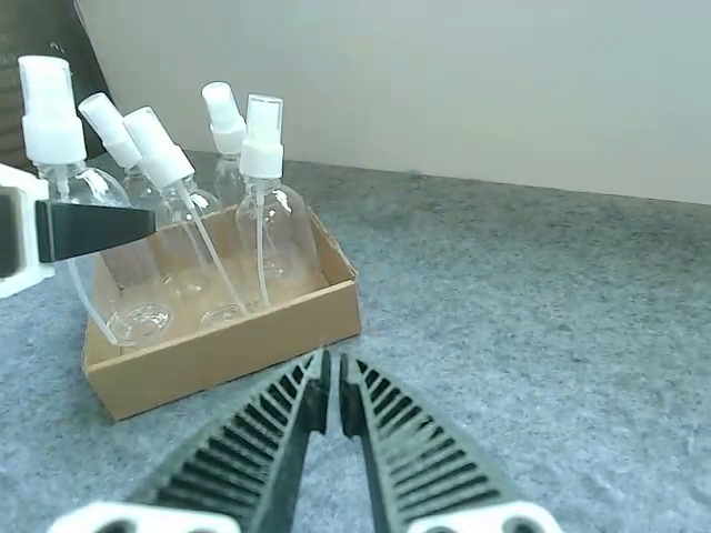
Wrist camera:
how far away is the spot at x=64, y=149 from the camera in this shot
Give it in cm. 21.7 cm
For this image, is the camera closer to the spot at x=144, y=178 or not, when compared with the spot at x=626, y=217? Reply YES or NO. YES
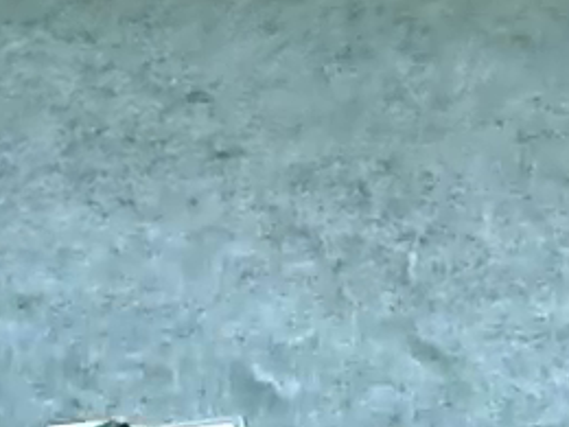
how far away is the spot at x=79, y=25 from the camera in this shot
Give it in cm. 32.0 cm
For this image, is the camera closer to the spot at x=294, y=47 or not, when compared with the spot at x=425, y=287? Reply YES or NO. NO
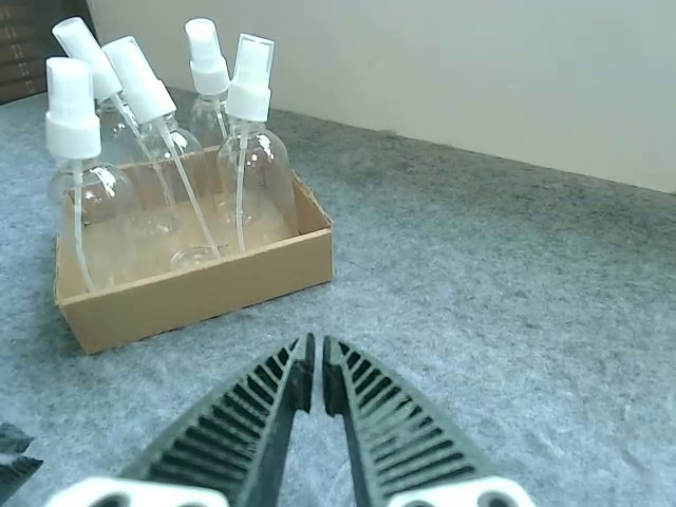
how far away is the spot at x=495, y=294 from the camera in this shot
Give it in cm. 29.7 cm
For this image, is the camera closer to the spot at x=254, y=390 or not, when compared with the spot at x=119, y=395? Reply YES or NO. YES
